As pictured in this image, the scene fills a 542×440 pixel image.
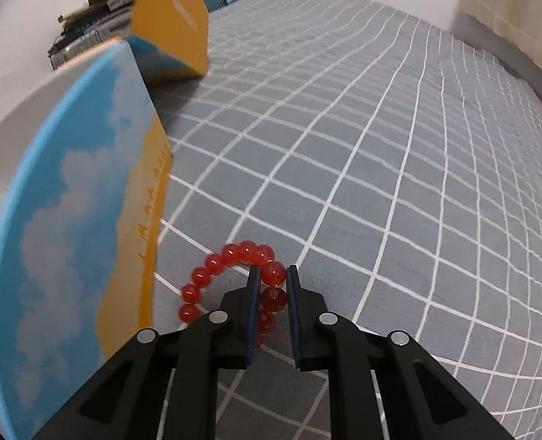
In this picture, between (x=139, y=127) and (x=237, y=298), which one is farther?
(x=139, y=127)

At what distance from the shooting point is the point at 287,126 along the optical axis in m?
0.22

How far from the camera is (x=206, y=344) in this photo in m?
0.06

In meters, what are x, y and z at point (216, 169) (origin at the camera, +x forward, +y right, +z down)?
(0.191, -0.046, -0.043)

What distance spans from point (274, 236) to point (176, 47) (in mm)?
209

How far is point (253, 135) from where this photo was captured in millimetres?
214

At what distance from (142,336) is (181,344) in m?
0.02

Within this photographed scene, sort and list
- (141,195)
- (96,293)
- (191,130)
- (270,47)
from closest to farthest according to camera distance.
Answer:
1. (96,293)
2. (141,195)
3. (191,130)
4. (270,47)

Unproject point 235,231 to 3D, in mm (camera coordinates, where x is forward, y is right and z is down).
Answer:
(163, -25, 8)

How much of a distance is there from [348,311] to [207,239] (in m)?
0.11

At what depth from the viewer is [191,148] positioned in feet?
0.67

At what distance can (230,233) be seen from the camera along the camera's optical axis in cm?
16.2

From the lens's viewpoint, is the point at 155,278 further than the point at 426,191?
No

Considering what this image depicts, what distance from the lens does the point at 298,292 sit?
0.308 ft

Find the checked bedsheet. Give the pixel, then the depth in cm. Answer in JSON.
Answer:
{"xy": [383, 159], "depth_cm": 19.9}

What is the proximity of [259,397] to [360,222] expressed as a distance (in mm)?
139

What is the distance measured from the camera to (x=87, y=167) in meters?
0.08

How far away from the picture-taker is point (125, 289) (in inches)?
4.40

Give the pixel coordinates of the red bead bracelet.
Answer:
[232, 272]
